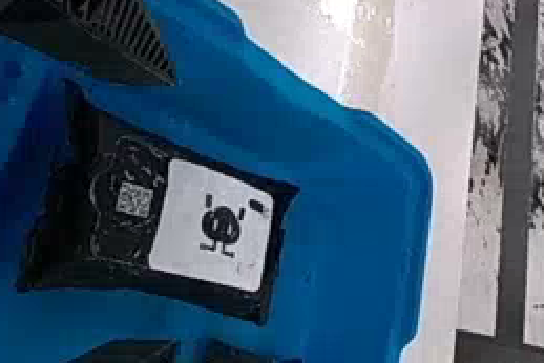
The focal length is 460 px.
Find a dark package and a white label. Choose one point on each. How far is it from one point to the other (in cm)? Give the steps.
Dark package: pixel (160, 221), depth: about 20.3 cm
White label: pixel (211, 240), depth: about 22.1 cm
Difference in the image plane: about 2.0 cm
Depth difference = 22.1 - 20.3 = 1.8 cm
Total distance = sqrt(difference in the image plane^2 + depth difference^2) = sqrt(2.0^2 + 1.8^2) = 2.7 cm
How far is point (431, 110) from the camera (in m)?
0.457
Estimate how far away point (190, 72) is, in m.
0.215
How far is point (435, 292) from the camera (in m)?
0.432
